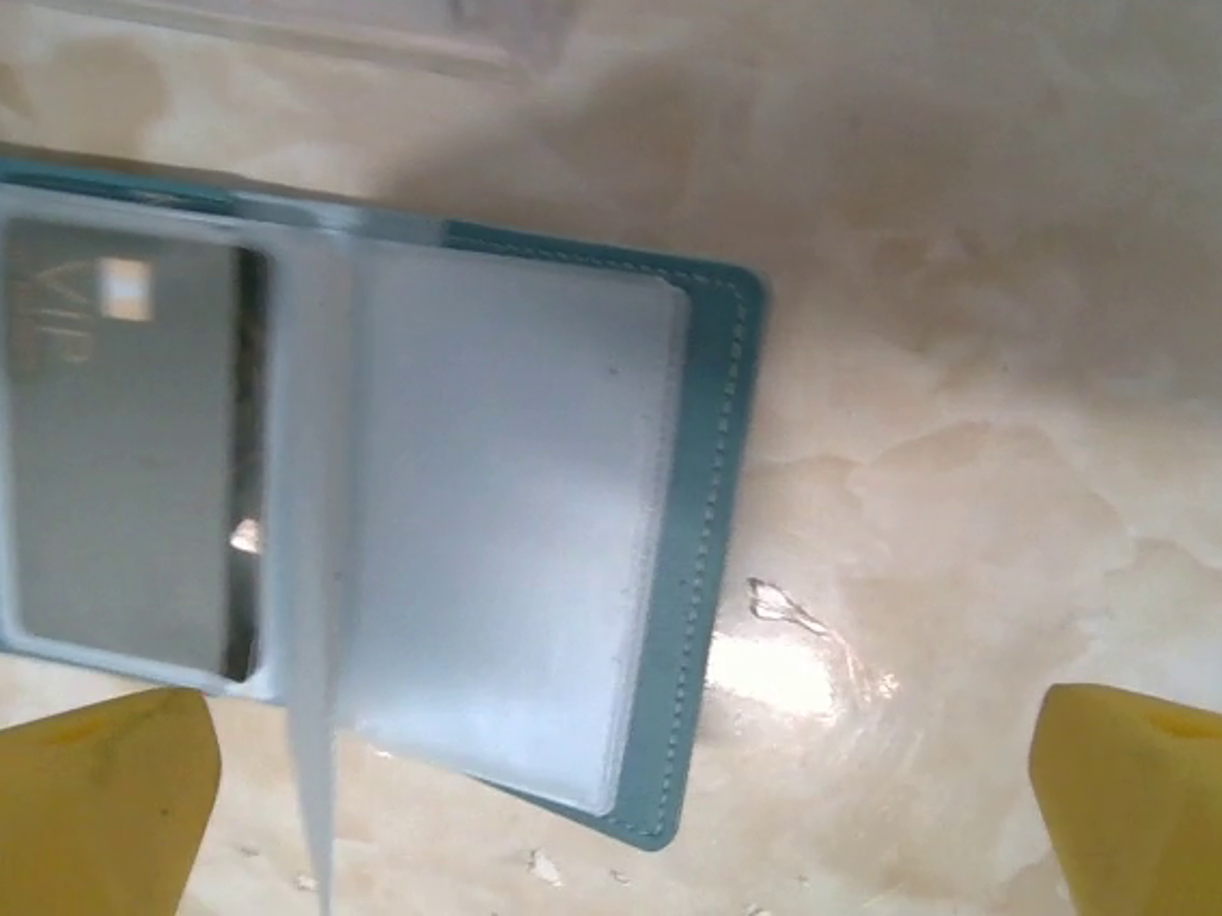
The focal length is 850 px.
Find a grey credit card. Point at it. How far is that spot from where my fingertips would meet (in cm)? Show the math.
Where the fingertips would meet: at (626, 728), depth: about 9.3 cm
Grey credit card: at (134, 345), depth: about 15.5 cm
Forward = object depth - fingertip depth = 15.5 - 9.3 = 6.2 cm
Right of the fingertips: about -9.0 cm
Down from the fingertips: about -4.7 cm
Total distance = sqrt(forward^2 + right^2 + down^2) = sqrt(6.2^2 + (-9.0)^2 + (-4.7)^2) = 11.9 cm
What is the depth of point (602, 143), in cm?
14.6
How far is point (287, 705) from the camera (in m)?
0.168
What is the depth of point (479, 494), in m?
0.142
